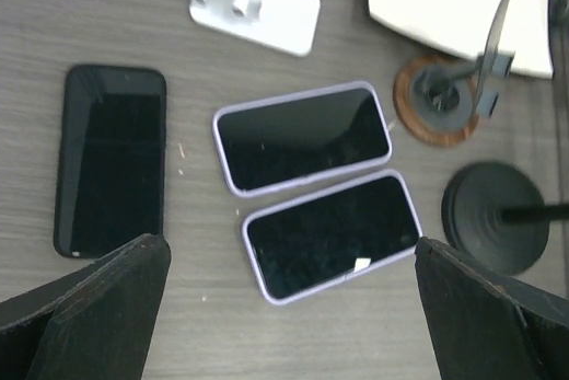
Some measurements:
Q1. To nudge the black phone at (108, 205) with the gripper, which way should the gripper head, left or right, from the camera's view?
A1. left

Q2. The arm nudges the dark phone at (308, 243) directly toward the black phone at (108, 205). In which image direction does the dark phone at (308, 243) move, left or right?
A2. left

